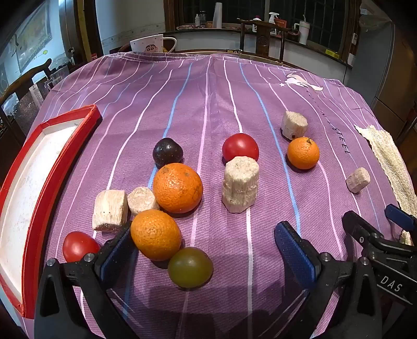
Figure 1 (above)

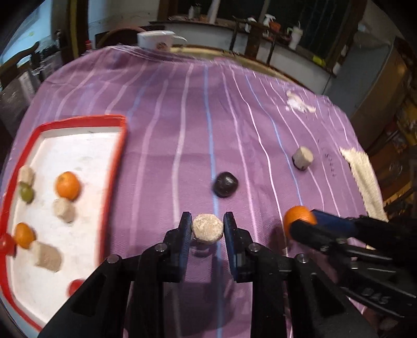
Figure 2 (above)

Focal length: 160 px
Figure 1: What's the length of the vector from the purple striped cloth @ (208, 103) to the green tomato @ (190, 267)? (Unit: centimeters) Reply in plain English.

Approximately 19.6 centimetres.

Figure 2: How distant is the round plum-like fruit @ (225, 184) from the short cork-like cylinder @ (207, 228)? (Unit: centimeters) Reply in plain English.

The distance is about 7.0 centimetres.

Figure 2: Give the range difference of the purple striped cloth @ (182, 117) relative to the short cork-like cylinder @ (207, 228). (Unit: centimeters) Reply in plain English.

My estimate is 12.9 centimetres.

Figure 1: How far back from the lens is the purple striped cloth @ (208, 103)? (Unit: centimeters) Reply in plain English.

20.6 centimetres or so.

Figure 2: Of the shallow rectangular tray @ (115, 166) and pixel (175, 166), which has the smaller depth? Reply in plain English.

Looks like the shallow rectangular tray @ (115, 166).

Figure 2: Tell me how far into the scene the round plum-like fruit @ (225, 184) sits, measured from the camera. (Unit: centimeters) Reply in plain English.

I'd estimate 17.0 centimetres.

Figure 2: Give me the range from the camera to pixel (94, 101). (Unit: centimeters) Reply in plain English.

It's roughly 21.4 centimetres from the lens.

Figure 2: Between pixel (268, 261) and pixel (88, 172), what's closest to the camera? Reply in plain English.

Going with pixel (268, 261).

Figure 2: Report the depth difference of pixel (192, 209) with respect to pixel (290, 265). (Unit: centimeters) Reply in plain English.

10.2 centimetres more distance.

